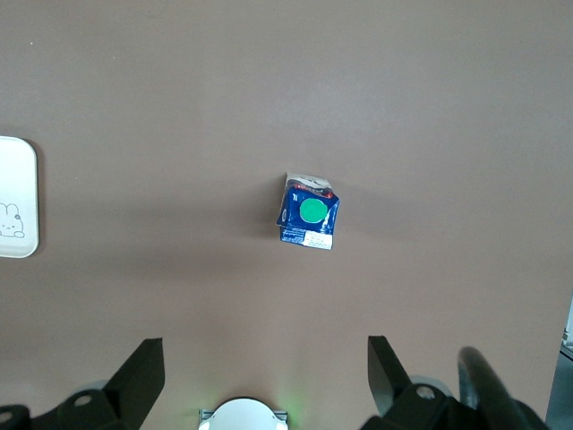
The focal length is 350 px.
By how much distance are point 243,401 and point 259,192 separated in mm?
440

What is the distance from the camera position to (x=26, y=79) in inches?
23.30

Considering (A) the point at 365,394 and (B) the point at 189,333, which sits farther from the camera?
(A) the point at 365,394

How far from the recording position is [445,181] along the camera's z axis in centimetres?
65.8

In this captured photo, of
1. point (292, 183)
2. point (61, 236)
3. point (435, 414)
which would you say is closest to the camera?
point (435, 414)

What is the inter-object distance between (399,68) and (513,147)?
26.6 cm

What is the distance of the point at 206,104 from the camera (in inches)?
24.13

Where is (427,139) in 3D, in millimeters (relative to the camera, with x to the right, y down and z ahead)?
(258, -143, 641)

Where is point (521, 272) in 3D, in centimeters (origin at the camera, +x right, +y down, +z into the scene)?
(47.6, 11.5, 70.2)

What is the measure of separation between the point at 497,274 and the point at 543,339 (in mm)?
192

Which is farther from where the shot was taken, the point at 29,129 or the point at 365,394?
the point at 365,394

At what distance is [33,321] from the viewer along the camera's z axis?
26.76 inches

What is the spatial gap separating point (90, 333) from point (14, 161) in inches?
13.93

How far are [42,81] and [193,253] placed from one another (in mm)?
397

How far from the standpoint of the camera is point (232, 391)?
729mm

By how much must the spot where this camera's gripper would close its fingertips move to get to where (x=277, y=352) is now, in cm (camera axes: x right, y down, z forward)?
(-1.3, 22.2, 55.2)

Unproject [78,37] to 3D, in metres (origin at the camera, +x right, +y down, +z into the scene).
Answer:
(-0.358, -0.305, 0.583)

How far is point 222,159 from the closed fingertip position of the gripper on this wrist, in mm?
509

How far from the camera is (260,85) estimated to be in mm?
611

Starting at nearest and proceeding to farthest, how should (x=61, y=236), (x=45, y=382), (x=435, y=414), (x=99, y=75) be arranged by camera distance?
1. (x=435, y=414)
2. (x=99, y=75)
3. (x=61, y=236)
4. (x=45, y=382)

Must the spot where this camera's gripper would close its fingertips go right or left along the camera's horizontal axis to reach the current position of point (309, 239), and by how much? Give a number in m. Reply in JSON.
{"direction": "right", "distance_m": 0.038}

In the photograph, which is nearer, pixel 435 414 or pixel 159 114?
pixel 435 414

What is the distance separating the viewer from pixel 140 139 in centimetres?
62.0

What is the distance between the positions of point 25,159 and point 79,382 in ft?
1.50

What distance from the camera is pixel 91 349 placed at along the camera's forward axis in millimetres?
697

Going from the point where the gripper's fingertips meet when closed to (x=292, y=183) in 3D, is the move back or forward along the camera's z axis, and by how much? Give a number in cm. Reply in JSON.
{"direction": "forward", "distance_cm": 38.9}

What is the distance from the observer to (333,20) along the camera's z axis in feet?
1.95
